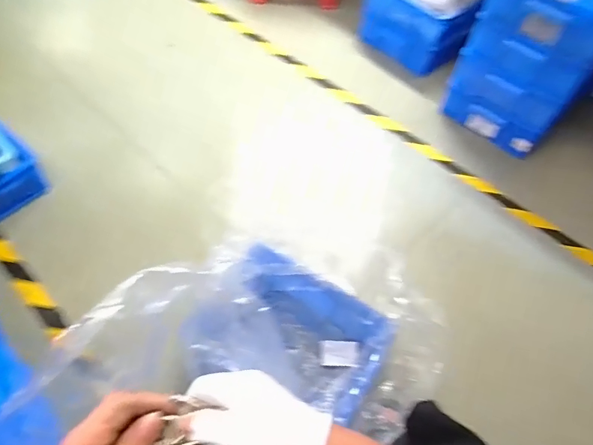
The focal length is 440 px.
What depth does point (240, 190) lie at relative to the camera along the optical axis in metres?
1.107

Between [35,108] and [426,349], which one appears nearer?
[426,349]

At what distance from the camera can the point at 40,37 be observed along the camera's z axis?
5.267 feet

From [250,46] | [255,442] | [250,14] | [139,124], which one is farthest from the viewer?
[250,14]

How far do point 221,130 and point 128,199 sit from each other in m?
0.289

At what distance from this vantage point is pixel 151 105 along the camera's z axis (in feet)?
3.612

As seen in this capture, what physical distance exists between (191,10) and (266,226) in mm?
964

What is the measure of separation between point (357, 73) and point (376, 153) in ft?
1.363

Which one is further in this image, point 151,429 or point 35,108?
point 35,108

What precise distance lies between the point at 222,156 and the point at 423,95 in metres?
0.784

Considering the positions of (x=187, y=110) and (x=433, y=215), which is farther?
(x=433, y=215)

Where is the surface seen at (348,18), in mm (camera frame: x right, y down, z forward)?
(179, -734, 1621)

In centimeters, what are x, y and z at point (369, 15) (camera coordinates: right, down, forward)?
(23.2, -66.8, 145.9)

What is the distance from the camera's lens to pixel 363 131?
50.67 inches

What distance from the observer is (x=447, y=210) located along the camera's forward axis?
1.264m

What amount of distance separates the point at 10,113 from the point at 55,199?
2.677 ft

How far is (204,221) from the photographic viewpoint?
3.549ft

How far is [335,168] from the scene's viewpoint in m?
1.071

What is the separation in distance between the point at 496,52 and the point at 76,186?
1112 mm

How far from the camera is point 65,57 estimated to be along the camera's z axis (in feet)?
5.527

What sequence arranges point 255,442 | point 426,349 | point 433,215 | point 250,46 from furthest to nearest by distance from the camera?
point 250,46, point 433,215, point 426,349, point 255,442

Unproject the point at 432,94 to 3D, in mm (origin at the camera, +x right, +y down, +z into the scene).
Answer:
(447, -423, 1501)

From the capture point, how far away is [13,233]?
0.998 meters
